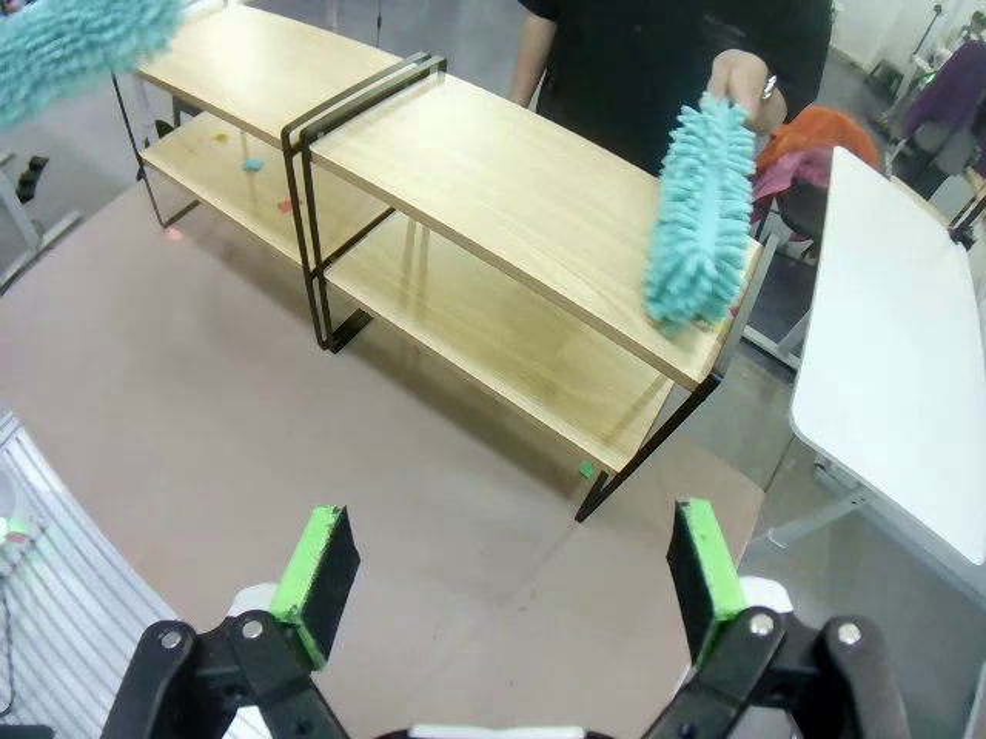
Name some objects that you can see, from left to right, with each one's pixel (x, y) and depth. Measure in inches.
1. wooden shelf: [204, 156]; 27.0 in
2. wooden shelf: [256, 70]; 20.4 in
3. wooden shelf: [550, 210]; 18.0 in
4. wooden shelf: [567, 377]; 23.4 in
5. orange jacket: [818, 127]; 69.8 in
6. white folding table: [891, 387]; 35.3 in

